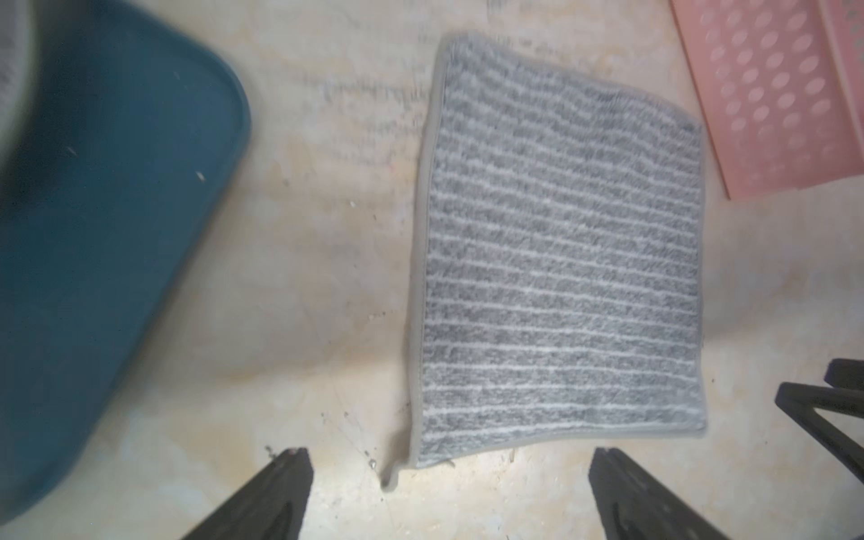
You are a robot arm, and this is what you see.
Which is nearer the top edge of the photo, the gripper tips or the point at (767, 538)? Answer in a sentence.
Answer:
The gripper tips are closer to the top edge than the point at (767, 538).
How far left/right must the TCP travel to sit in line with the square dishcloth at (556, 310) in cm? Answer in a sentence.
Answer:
With respect to the gripper tips, the lateral displacement of the square dishcloth at (556, 310) is 8.0 cm right.
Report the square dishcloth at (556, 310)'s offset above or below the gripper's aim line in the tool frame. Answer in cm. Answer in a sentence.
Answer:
The up/down offset of the square dishcloth at (556, 310) from the tool axis, in gripper coordinates, is 2.2 cm down.
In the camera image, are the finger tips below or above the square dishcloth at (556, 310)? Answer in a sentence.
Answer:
In the camera image, the finger tips are below the square dishcloth at (556, 310).
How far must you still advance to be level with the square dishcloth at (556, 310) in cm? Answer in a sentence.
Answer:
Only counting the approach direction, the square dishcloth at (556, 310) is forward of the fingertip plane by 11.1 cm.
